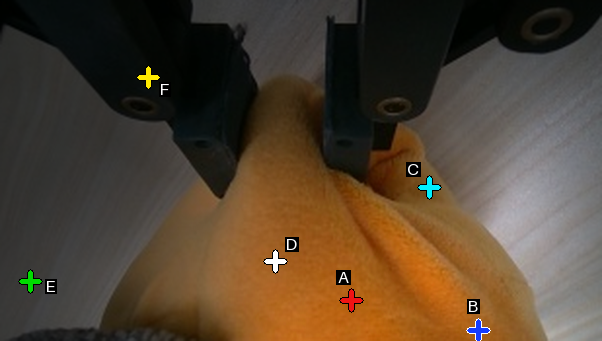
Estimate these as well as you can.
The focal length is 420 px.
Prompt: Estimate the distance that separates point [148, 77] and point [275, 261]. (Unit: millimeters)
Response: 43

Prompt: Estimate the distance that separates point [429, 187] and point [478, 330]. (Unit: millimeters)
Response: 34

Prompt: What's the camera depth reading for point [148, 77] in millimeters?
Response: 64

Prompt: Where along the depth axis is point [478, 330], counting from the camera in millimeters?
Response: 85

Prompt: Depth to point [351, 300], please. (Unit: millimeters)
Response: 82

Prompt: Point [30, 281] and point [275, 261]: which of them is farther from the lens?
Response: point [30, 281]

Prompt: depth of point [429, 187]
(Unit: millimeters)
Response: 101

